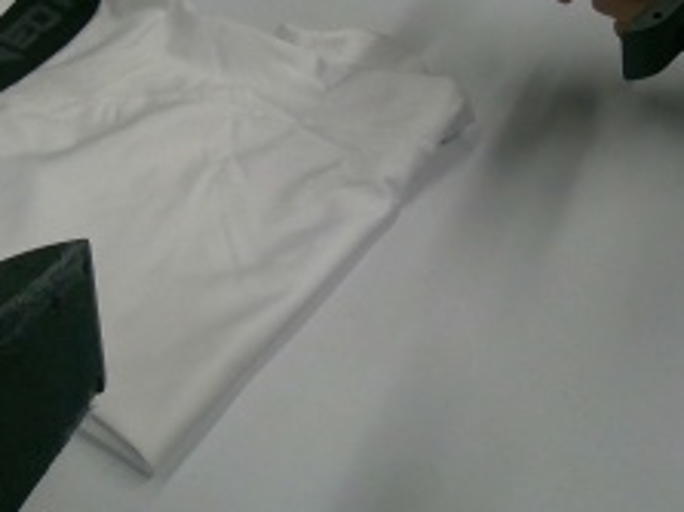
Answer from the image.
> Say which is nearer to the lens: the point at (575, 289) or the point at (660, 173).
The point at (575, 289)
> quick q: the point at (265, 41) under 13 cm from the cam? (yes/no)
No
> Compare the depth of the point at (283, 35) and the point at (516, 424); which is closer to the camera?
The point at (516, 424)
> Distance from the point at (314, 59) to the point at (265, 41)?
~2.7 cm
